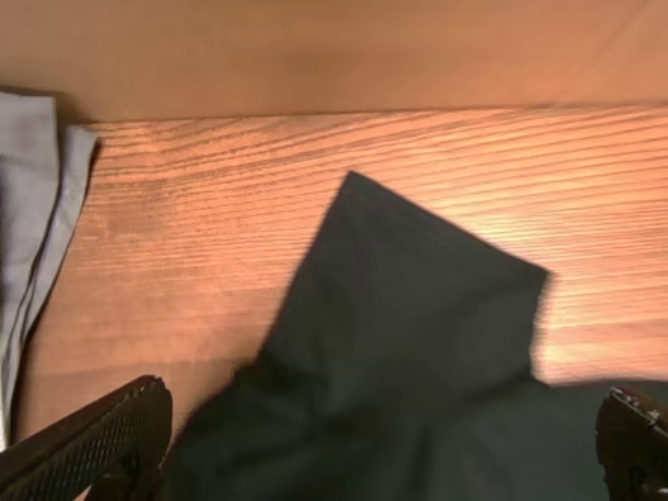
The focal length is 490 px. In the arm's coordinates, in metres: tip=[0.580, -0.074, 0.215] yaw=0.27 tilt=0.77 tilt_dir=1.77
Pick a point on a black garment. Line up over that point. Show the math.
Black garment: at (388, 403)
Spot straight below the gripper: (359, 393)
Offset right in the image ≈ 0.019 m
Offset up in the image ≈ -0.006 m
Image right, in the arm's axes = (cos(yaw), sin(yaw)) = (cos(0.27), sin(0.27)) = (0.964, 0.267)
Image up, in the arm's axes = (-sin(yaw), cos(yaw)) = (-0.267, 0.964)
Move = offset right × image right + offset up × image up = 0.019 × (0.964, 0.267) + (-0.006) × (-0.267, 0.964) = (0.020, -0.001) m
New position = tip + move = (0.580, -0.074) + (0.020, -0.001) = (0.600, -0.075) m
Length of the move = √(0.020² + (-0.001)²) = 0.02002 m
Lined up to begin with (within 0.02 m)? 0.02002 ≥ 0.02, so no
